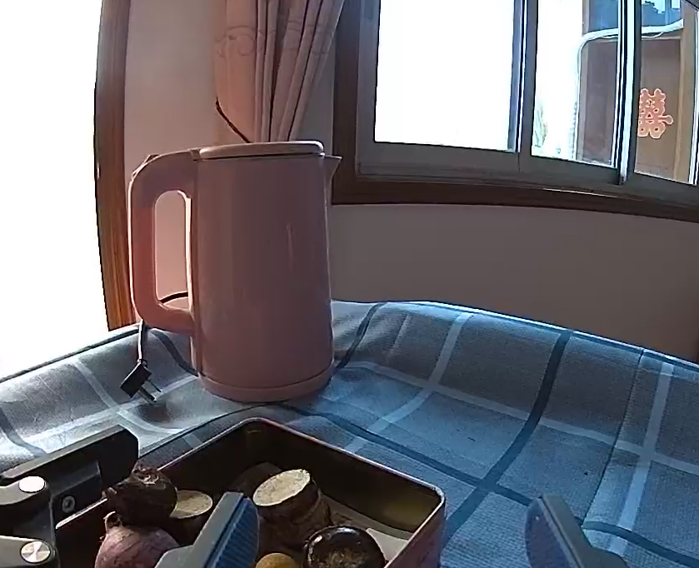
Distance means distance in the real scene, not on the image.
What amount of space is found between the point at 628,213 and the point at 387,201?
3.154 feet

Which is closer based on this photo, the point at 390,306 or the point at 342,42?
the point at 390,306

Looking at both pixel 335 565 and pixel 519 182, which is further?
pixel 519 182

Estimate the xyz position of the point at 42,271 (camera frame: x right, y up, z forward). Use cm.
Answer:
(-72.9, 5.9, 106.3)

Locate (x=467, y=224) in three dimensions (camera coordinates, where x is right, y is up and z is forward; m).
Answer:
(0.323, 0.170, 1.384)

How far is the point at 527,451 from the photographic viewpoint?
1.211ft

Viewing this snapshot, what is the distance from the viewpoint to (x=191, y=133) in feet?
3.518

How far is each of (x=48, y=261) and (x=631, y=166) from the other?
6.201 feet

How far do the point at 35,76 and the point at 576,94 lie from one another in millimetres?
1624

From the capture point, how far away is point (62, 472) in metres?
0.122

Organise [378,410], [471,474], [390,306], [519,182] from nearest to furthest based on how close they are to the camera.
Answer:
[471,474]
[378,410]
[390,306]
[519,182]

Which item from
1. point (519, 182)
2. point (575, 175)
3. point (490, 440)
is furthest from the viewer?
point (575, 175)

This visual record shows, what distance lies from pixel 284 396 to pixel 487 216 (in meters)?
1.087

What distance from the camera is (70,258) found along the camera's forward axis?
1.081 m

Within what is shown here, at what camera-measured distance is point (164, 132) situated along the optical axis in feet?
3.441

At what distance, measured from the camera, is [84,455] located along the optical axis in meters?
0.130

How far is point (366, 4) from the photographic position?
115.3 centimetres

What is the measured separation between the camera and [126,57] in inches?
38.21

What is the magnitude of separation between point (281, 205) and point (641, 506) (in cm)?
36.7

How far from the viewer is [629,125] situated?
162.4 cm

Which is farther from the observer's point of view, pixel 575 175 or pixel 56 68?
pixel 575 175

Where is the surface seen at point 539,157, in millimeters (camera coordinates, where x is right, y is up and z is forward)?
(588, 416, 1510)

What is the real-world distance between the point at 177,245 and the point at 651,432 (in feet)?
3.413
